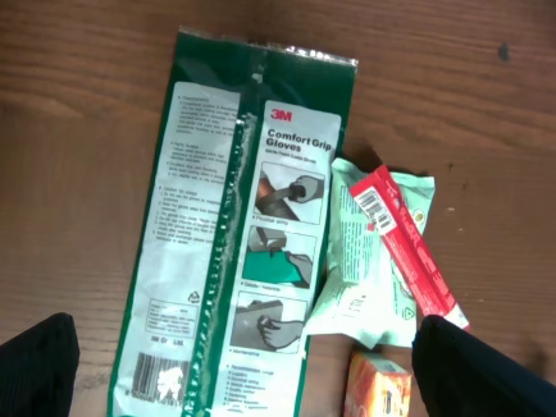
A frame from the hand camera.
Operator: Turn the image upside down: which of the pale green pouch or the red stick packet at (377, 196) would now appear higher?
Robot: The pale green pouch
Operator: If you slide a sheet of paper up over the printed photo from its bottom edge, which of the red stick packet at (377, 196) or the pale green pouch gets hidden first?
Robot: The pale green pouch
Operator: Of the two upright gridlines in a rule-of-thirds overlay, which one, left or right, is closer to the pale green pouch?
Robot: Right
